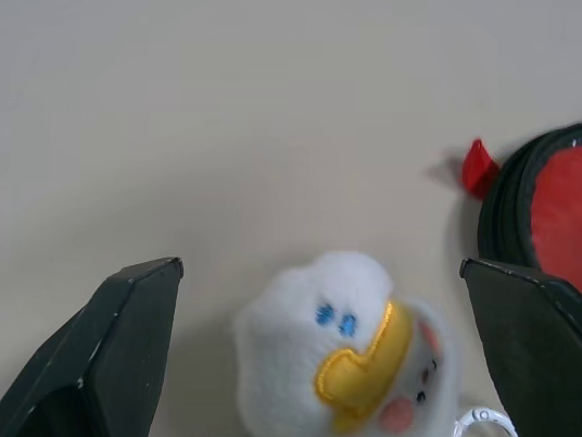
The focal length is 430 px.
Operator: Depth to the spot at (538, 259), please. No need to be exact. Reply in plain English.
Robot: Around 16 cm.
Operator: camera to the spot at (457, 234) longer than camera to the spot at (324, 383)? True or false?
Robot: True
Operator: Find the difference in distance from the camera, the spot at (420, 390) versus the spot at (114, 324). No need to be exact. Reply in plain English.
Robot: I'd say 6 cm.
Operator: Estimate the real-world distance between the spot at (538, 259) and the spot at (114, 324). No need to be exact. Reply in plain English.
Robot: It's about 16 cm.
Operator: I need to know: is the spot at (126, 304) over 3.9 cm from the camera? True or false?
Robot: True
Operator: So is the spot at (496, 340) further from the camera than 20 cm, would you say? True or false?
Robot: False
